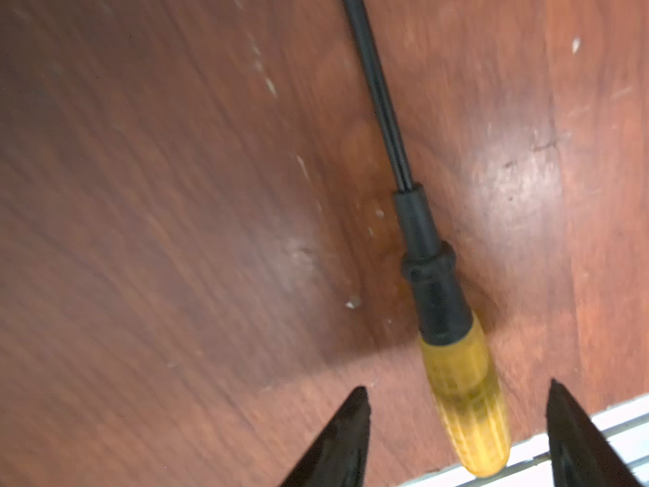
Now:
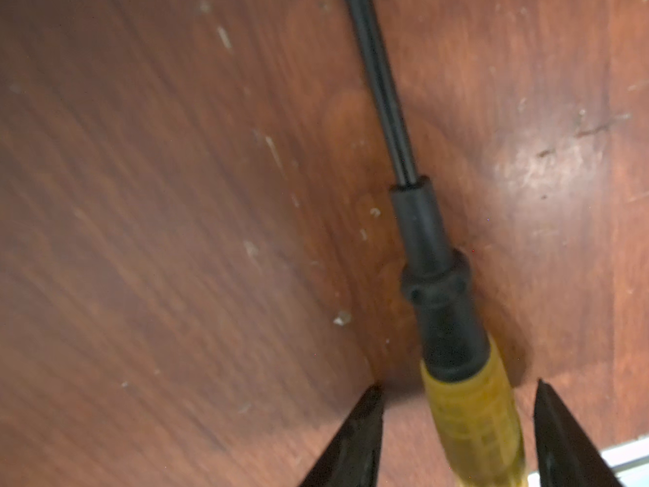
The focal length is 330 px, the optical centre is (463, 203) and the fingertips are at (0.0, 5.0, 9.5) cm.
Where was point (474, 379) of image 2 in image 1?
[461, 342]
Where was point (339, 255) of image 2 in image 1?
[351, 248]
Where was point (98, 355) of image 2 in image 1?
[152, 338]
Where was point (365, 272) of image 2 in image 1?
[371, 262]
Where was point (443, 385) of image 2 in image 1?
[434, 347]
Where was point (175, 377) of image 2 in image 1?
[214, 358]
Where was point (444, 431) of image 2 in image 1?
[437, 388]
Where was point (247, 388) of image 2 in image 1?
[273, 366]
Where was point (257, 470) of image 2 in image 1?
[276, 444]
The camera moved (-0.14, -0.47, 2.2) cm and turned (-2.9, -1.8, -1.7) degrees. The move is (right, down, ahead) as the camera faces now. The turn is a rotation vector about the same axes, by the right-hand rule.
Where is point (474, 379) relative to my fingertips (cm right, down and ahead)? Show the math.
Same point in image 1: (461, 342)
Lens distortion: small
With the camera's turn undone = (461, 342) rotated by (2.9, 1.8, 1.7) degrees = (468, 323)
Parallax in y = 323 - 379 = -56 px
Pixels from centre = 323 - 203 = 120 px
Depth = (focal length × move down - pixels from centre × move ahead) / parallax = (330 × (-0.47) - 120 × 2.2) / (-56) = (-155.1 - 264) / (-56) = -419.1 / (-56) = 7.5 cm
Right of the camera ≈ 0.3 cm
Down from the camera ≈ 3.7 cm
Offset = (right, down, depth) - fingertips = (0.3, 3.7, 7.5) - (0.0, 5.0, 9.5) = (0.3, -1.3, -2.0) cm
Between the fingers? no
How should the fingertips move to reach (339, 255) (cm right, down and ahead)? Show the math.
Same point in image 1: (351, 248)
Lens distortion: small
With the camera's turn undone = (351, 248) rotated by (2.9, 1.8, 1.7) degrees = (362, 228)
Parallax in y = 228 - 255 = -27 px
Pixels from centre = 228 - 203 = 25 px
Depth = (focal length × move down - pixels from centre × move ahead) / parallax = (330 × (-0.47) - 25 × 2.2) / (-27) = (-155.1 - 55) / (-27) = -210.1 / (-27) = 7.8 cm
Right of the camera = (x - centre x) × depth / focal length = (339 - 463) × 7.8 / 330 = -2.9 cm
Down from the camera = (y - centre y) × depth / focal length = (255 - 203) × 7.8 / 330 = 1.2 cm
Offset = (right, down, depth) - fingertips = (-2.9, 1.2, 7.8) - (0.0, 5.0, 9.5) = (-2.9, -3.8, -1.7) cm
Between the fingers? no
